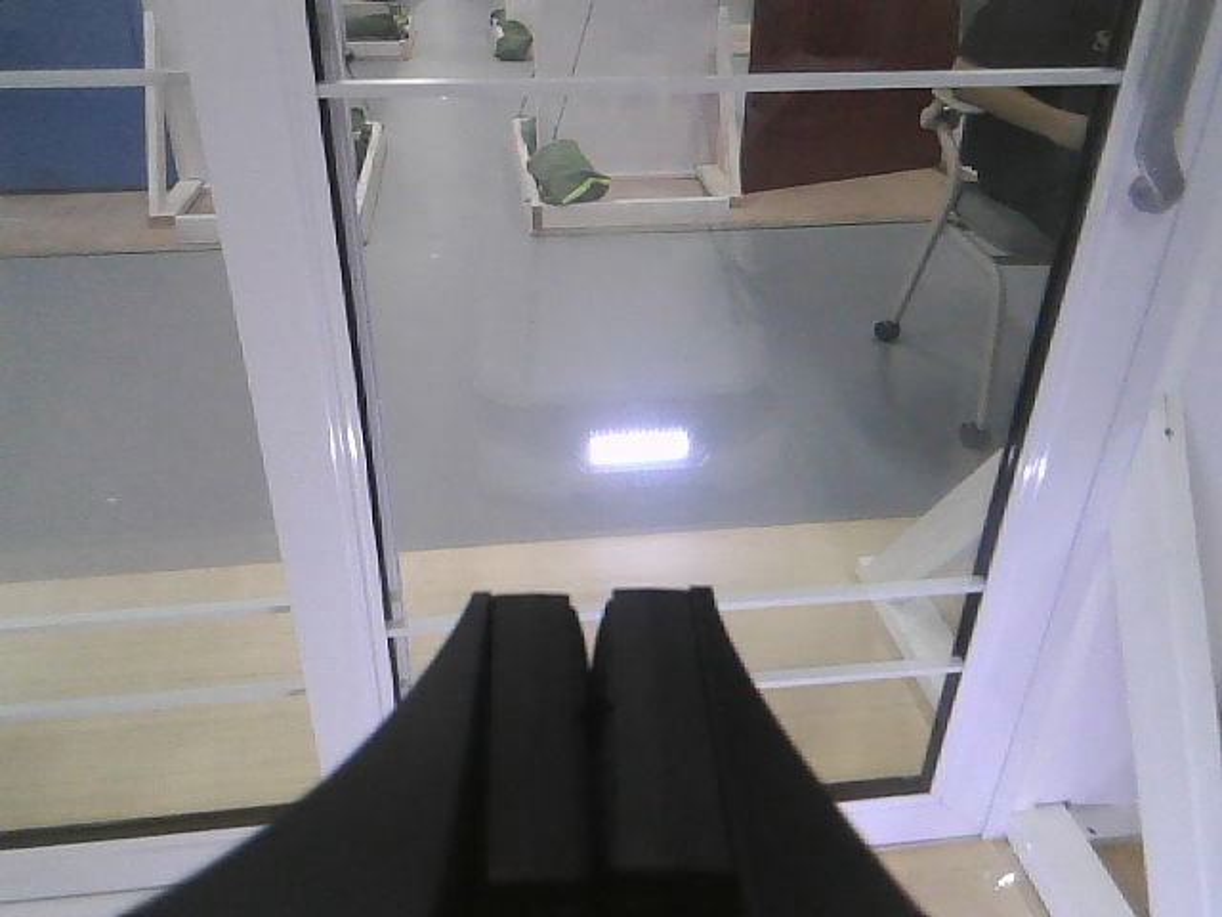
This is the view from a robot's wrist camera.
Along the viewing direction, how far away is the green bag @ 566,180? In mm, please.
660 millimetres
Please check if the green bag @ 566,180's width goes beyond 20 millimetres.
yes
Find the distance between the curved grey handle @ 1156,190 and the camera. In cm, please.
69.6 centimetres
